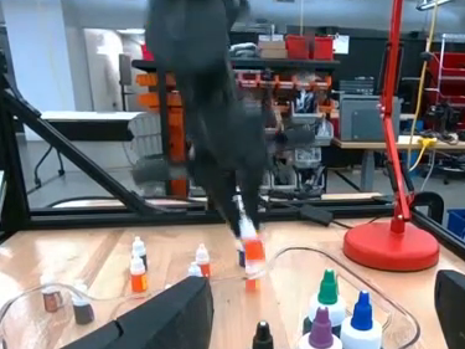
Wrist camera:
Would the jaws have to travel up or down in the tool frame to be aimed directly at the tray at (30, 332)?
Down
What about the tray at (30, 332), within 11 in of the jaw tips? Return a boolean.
False
